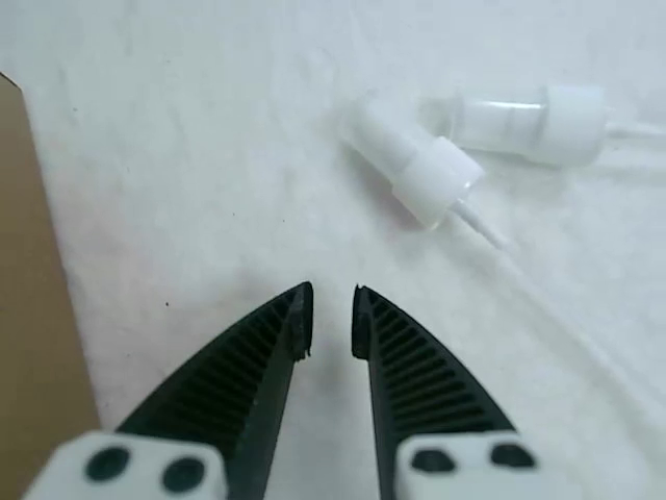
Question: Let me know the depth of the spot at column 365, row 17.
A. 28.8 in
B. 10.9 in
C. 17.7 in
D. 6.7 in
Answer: D

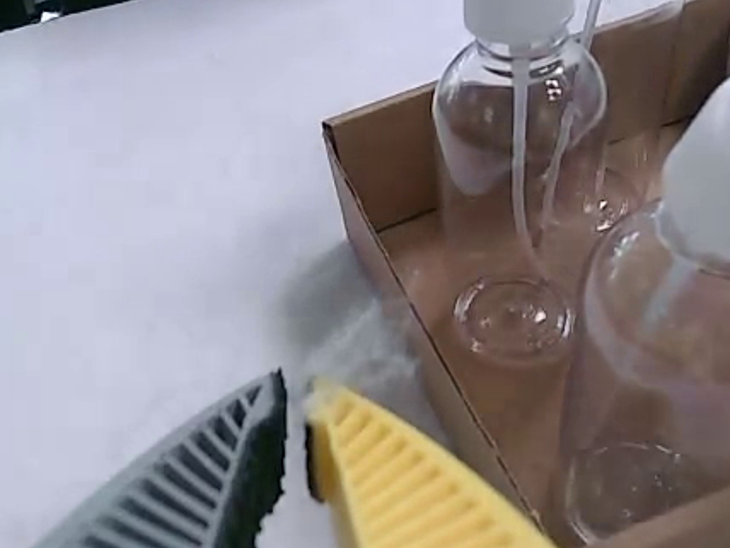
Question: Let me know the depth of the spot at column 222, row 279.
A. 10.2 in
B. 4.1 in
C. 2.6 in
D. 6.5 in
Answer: A

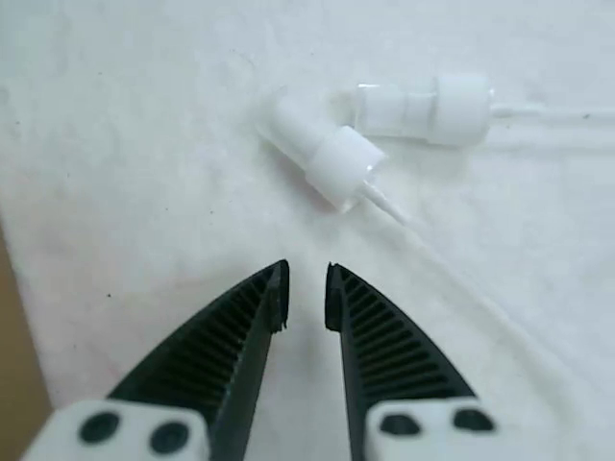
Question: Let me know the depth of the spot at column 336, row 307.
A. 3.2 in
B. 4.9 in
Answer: B

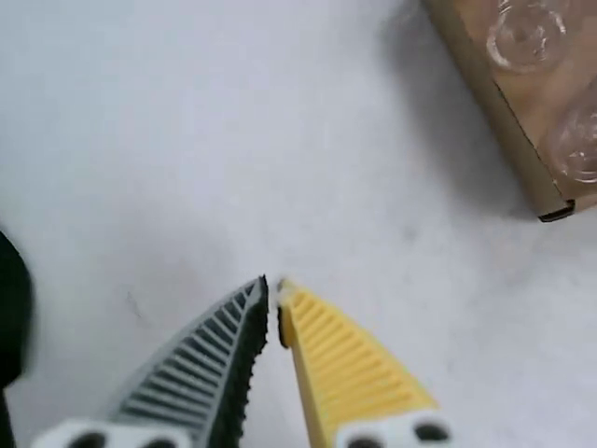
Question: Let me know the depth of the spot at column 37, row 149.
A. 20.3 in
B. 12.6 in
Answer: B

